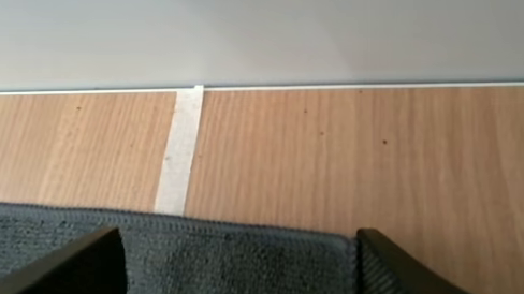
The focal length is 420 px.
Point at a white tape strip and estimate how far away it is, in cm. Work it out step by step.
Location: (172, 189)
Endpoints: (168, 213), (190, 89)
Size in pixels = √((190 − 168)² + (213 − 89)²) = 126 px
Physical size ≈ 4.6 cm
Distance = focal length × physical size / size in pixels = 420 × 4.6 / 126 = 15.3 cm
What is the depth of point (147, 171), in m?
0.152
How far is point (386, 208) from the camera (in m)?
0.125
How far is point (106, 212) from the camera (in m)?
0.151
